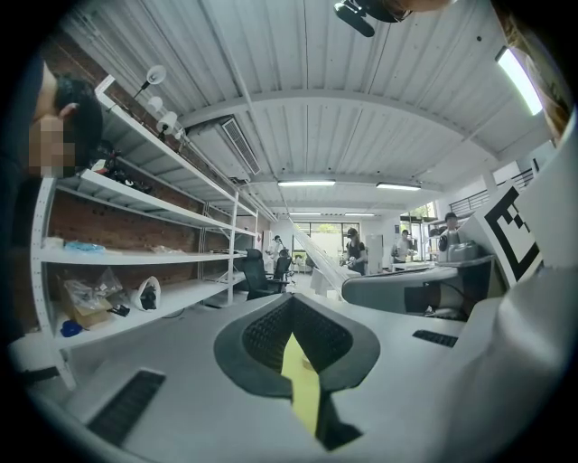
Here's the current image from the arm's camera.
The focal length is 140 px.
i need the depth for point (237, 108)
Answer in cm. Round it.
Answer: I'd say 124cm.
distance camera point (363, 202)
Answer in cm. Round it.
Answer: Roughly 469cm.
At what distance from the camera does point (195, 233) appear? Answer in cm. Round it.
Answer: Close to 198cm.
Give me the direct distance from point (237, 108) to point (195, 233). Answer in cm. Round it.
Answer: Around 190cm, point to point.
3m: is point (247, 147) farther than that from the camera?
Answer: No
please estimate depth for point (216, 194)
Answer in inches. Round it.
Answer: Around 71in.
